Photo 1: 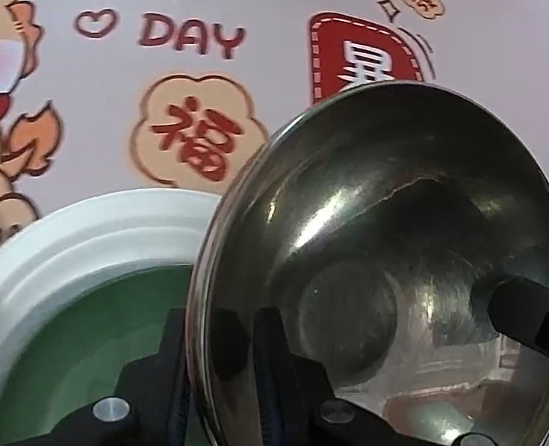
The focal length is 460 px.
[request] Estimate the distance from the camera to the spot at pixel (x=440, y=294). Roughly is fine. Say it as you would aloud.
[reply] fifteen centimetres
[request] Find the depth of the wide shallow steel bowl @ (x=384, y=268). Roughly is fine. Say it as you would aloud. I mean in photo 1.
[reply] fifteen centimetres
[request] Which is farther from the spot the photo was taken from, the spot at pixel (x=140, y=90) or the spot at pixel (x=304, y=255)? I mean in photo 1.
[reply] the spot at pixel (x=140, y=90)
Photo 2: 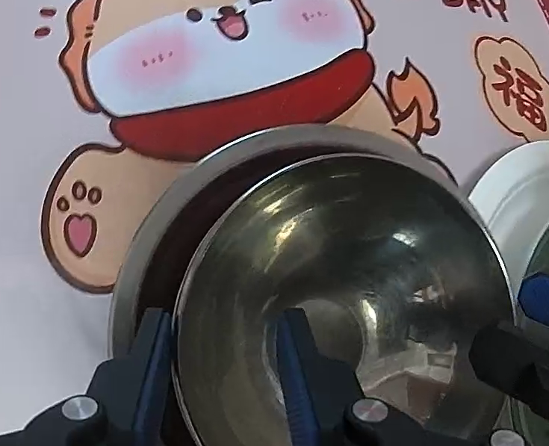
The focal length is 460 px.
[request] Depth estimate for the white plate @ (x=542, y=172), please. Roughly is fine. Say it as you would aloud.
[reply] twenty-four centimetres
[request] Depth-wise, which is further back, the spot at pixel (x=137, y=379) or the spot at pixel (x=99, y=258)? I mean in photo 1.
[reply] the spot at pixel (x=99, y=258)
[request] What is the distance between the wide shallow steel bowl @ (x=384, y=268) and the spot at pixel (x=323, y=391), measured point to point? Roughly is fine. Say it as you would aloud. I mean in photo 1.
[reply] seven centimetres
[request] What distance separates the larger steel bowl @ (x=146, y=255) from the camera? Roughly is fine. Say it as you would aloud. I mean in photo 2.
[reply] fourteen centimetres
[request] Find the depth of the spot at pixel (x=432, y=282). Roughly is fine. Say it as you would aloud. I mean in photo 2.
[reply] sixteen centimetres
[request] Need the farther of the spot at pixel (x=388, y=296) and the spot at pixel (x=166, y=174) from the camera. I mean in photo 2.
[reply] the spot at pixel (x=166, y=174)
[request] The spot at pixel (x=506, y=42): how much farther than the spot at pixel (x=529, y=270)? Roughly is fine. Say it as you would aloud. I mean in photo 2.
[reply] eight centimetres
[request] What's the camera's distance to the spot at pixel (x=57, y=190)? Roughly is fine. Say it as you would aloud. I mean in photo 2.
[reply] nineteen centimetres
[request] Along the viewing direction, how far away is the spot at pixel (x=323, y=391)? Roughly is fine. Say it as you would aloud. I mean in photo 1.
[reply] nine centimetres
